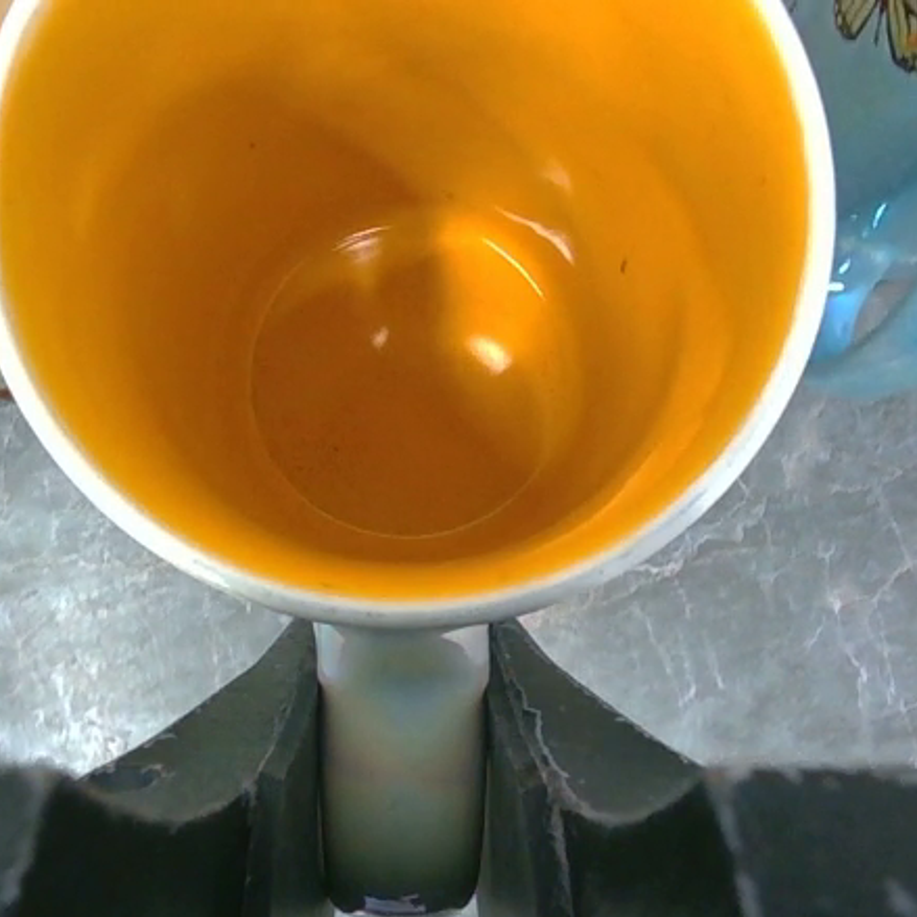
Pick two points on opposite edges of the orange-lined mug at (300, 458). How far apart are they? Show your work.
Physical span ~ 6.8 cm
Edges: (55, 458), (748, 458)
Span in pixels = 748 - 55 = 693 px
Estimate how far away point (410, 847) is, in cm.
10.5
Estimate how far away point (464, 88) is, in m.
0.127
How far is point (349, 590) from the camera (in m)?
0.090
